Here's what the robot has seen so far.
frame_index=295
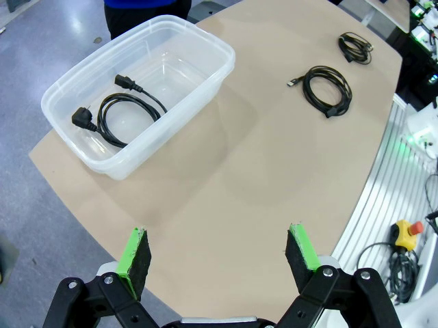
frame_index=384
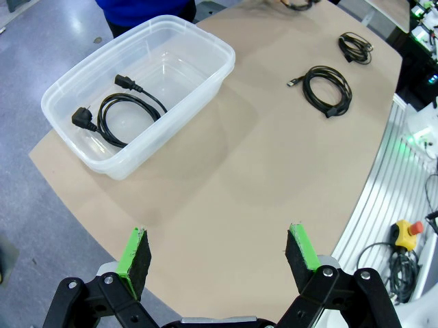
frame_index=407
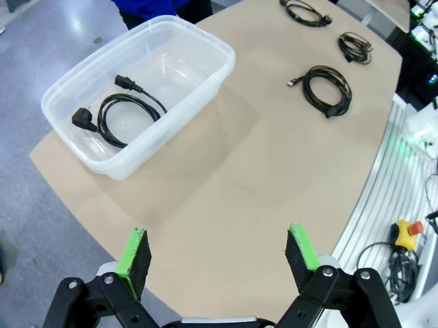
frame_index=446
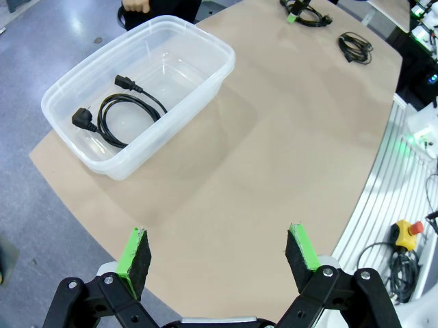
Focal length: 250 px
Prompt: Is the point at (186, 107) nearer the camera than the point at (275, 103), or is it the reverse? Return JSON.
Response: {"value": "point at (186, 107)"}

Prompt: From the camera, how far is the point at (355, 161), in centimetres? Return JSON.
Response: {"value_cm": 52.1}

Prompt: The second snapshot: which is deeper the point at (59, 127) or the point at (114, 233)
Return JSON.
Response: {"value": "point at (114, 233)"}

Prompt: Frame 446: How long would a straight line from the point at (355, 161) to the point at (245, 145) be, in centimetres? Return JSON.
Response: {"value_cm": 27.2}

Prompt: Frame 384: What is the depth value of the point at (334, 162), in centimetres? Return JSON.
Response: {"value_cm": 51.2}

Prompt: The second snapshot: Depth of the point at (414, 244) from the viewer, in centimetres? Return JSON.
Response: {"value_cm": 55.4}

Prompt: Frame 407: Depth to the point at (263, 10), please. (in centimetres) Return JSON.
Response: {"value_cm": 69.9}

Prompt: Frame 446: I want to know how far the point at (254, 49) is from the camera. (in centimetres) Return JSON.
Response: {"value_cm": 60.9}

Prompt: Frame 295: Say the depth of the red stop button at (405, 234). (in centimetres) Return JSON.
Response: {"value_cm": 56.6}

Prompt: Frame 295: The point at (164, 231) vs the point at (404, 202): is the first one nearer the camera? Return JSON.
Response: {"value": true}

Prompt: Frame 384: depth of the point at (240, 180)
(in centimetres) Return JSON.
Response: {"value_cm": 46.3}

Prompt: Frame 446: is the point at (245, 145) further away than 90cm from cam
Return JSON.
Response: {"value": false}

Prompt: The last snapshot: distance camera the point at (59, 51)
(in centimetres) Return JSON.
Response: {"value_cm": 162.2}

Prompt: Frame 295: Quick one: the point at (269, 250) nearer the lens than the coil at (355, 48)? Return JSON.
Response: {"value": true}

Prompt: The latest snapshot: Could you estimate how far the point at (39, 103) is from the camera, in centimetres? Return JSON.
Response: {"value_cm": 142.1}

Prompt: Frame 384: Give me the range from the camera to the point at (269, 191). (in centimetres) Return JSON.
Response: {"value_cm": 46.2}

